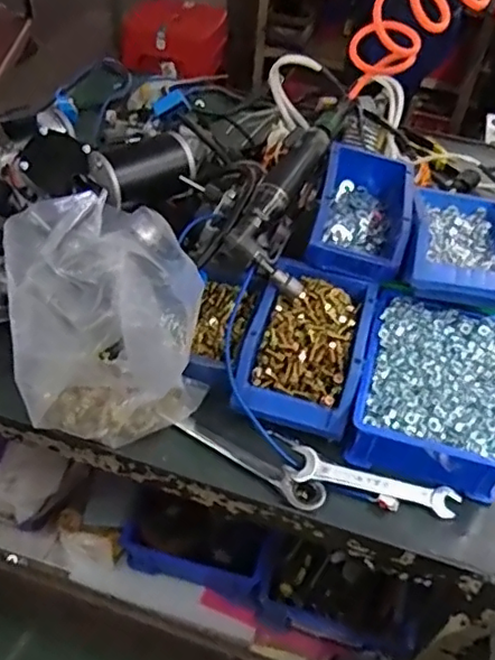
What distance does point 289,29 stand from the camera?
228.2 centimetres

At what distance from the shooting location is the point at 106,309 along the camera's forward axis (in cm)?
60.2

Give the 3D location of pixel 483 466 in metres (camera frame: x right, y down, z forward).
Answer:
(0.207, 0.120, 0.557)

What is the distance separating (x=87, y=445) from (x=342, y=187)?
1.412ft

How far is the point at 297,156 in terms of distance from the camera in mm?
707

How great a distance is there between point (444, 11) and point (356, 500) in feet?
1.71

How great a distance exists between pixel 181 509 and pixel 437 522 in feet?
1.30

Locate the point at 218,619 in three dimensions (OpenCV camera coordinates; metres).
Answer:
(-0.040, 0.403, 0.875)

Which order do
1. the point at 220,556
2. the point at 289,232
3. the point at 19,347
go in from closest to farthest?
the point at 19,347 < the point at 289,232 < the point at 220,556

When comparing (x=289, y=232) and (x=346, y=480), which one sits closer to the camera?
(x=346, y=480)

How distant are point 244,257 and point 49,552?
0.59m

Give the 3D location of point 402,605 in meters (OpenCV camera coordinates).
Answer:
(0.209, 0.373, 0.855)

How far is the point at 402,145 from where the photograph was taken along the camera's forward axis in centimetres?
83.5

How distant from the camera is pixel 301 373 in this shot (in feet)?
2.00

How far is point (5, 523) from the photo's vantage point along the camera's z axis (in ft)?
3.04

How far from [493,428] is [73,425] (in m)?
0.39

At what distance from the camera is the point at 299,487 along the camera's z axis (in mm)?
574

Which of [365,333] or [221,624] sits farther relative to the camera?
[221,624]

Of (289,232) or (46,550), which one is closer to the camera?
(289,232)

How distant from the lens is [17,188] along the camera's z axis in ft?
2.31

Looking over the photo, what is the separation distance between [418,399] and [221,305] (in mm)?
245

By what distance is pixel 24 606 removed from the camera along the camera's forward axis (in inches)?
50.58

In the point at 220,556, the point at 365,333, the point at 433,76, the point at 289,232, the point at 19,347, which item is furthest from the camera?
the point at 433,76
